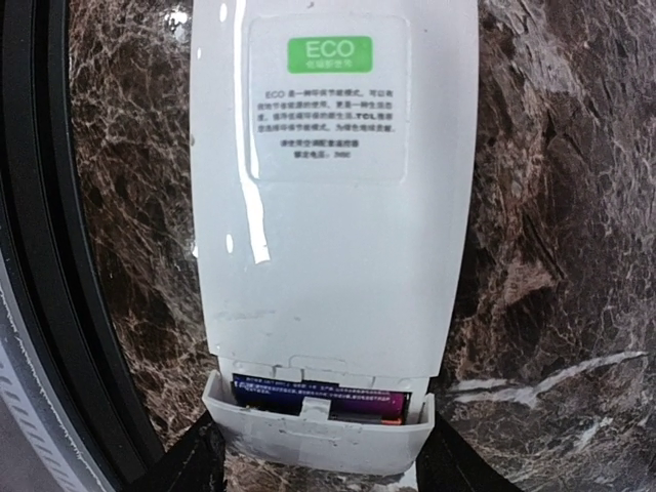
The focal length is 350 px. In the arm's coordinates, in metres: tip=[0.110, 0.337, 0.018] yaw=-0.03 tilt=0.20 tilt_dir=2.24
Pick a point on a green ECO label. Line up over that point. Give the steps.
Green ECO label: pixel (346, 53)
Going straight down, the gripper lands at: (319, 424)
Error right in the picture ≈ 0.006 m
Error up in the picture ≈ 0.093 m
Picture right, in the arm's axes = (cos(yaw), sin(yaw)) = (cos(-0.03), sin(-0.03)) = (1.000, -0.030)
Picture up, in the arm's axes = (-sin(yaw), cos(yaw)) = (0.030, 1.000)
Move = error right × picture right + error up × picture up = 0.006 × (1.000, -0.030) + 0.093 × (0.030, 1.000) = (0.009, 0.093) m
Target = tip + move = (0.110, 0.337) + (0.009, 0.093) = (0.119, 0.430) m
Length of the move = √(0.009² + 0.093²) = 0.093 m
Lined up before moving (within 0.02 m)? 0.093 ≥ 0.02, so no
